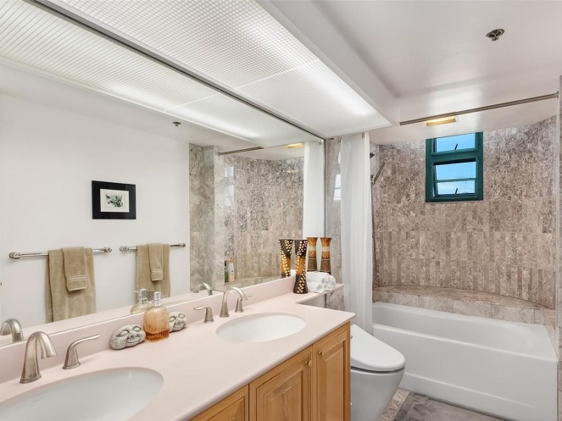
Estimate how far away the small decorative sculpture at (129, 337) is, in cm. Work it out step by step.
Edges: (109, 341), (145, 333)
True size ~ 15.0 cm
Size in the image = sqrt((145 - 109)**2 + (341 - 333)**2) = 37 px
Focal length ~ 310 px
Depth = focal length * true size / size in the image = 310 * 15.0 / 37 = 125.7 cm
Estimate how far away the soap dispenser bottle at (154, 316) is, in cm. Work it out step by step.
Edges: (156, 291), (156, 341)
True size ~ 21.4 cm
Size in the image = 341 - 291 = 50 px
Depth = focal length * true size / size in the image = 310 * 21.4 / 50 = 132.7 cm
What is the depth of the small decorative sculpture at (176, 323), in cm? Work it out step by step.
Edges: (177, 311), (177, 331)
True size ~ 9.3 cm
Size in the image = 331 - 311 = 20 px
Depth = focal length * true size / size in the image = 310 * 9.3 / 20 = 144.2 cm
